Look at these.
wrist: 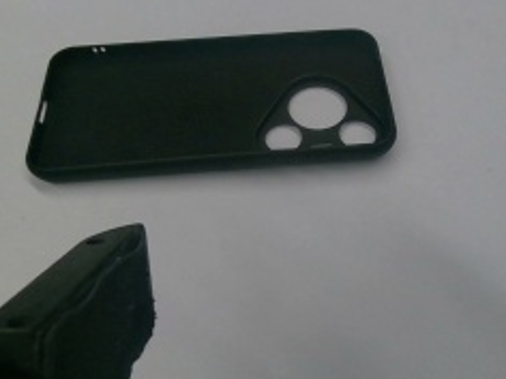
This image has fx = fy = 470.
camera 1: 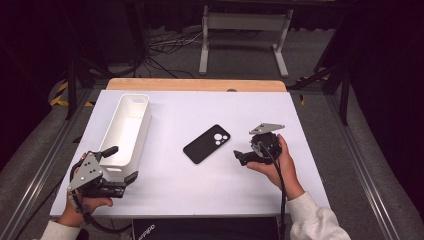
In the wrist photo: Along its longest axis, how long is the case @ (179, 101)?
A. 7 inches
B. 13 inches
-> A
